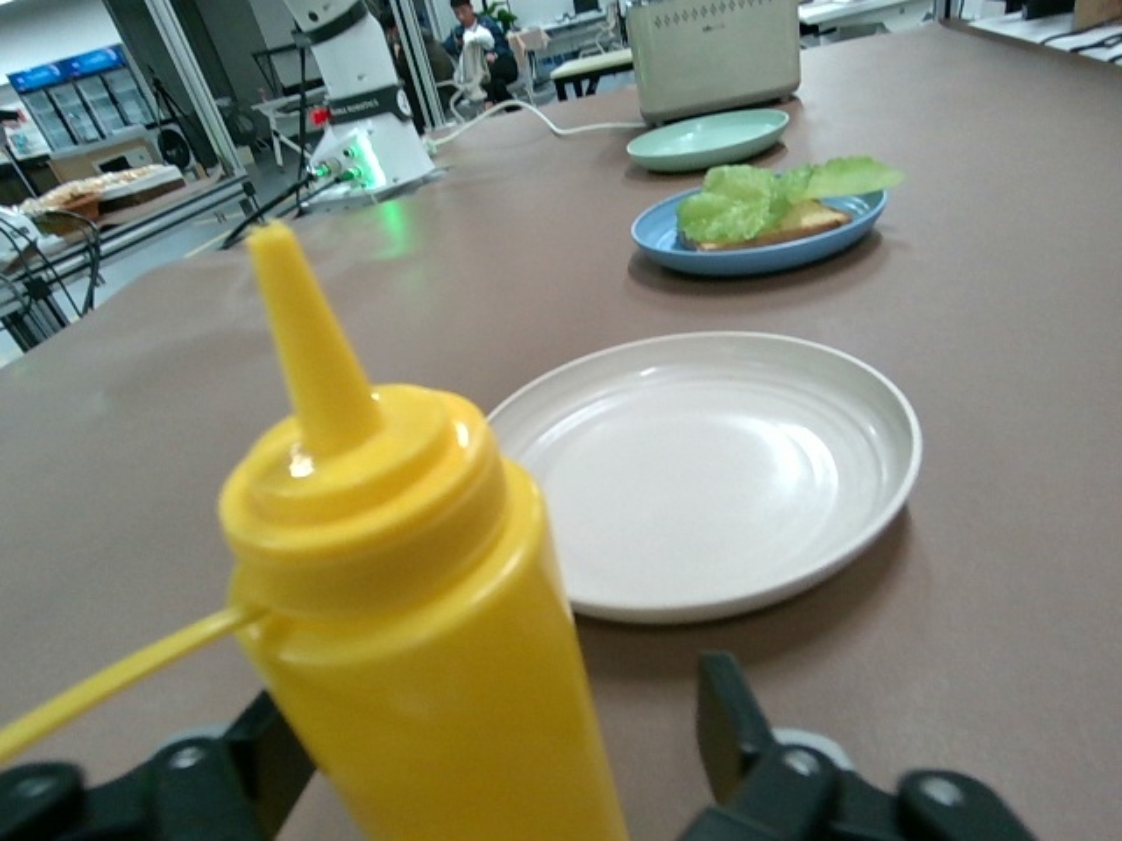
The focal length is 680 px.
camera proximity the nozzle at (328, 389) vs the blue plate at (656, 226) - the nozzle
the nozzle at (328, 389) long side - 1.1 inches
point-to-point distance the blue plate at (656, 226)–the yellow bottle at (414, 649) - 21.6 inches
